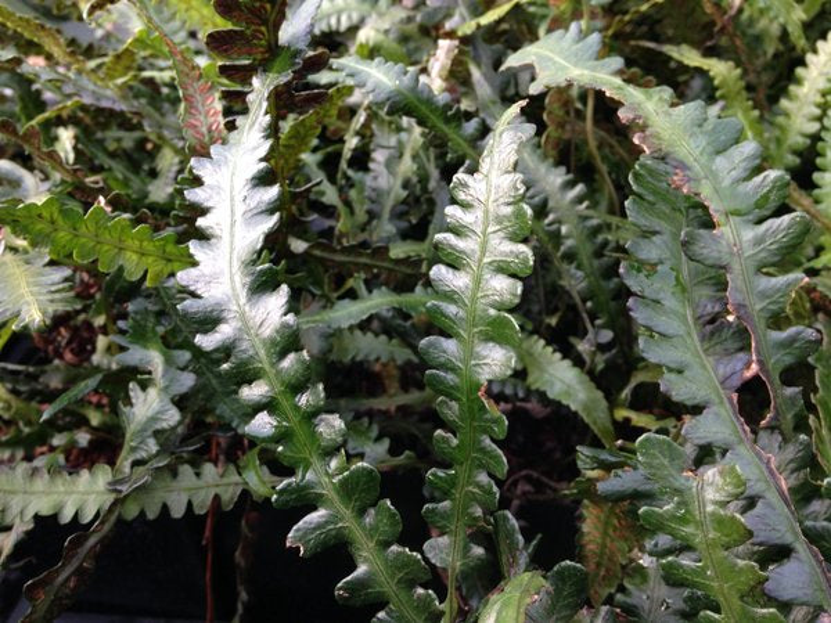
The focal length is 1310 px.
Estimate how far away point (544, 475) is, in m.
0.497
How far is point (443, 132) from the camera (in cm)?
47.6
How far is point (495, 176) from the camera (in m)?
0.375
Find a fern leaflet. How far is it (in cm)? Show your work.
Position in the image: (474, 342)
Edge pixels: (449, 620), (515, 105)
Apparent size = √((515 − 449)² + (620 − 105)²) = 519 px
Physical size ≈ 15.0 cm
Distance = focal length × physical size / apparent size = 1310 × 15.0 / 519 = 37.9 cm
